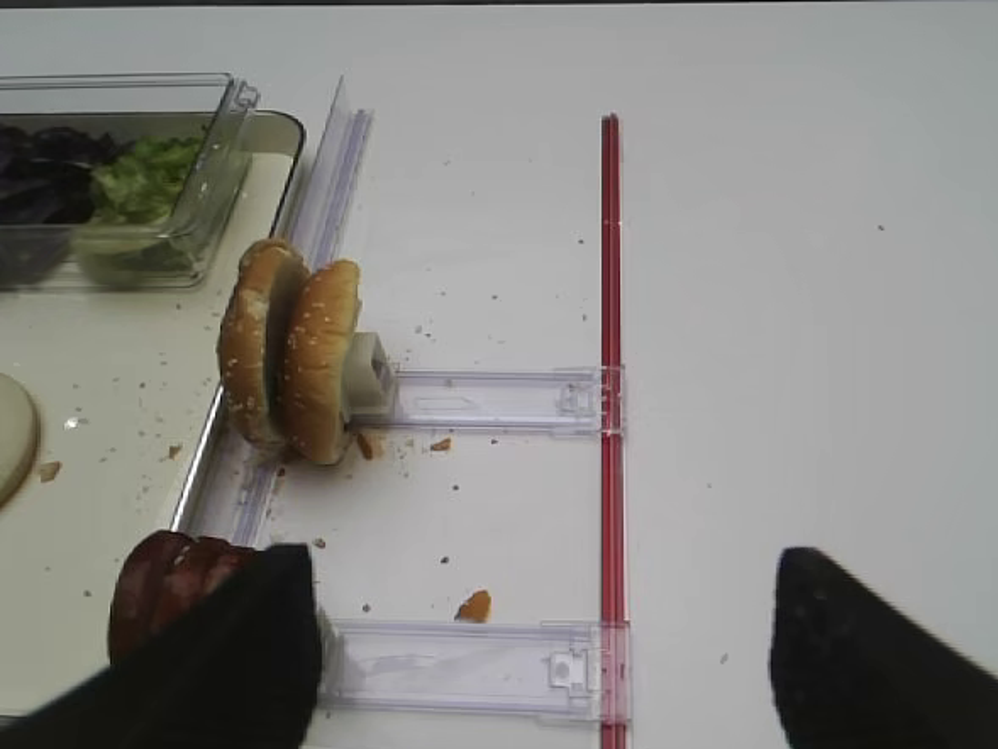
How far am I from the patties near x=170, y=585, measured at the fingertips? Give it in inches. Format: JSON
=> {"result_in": 8.6}
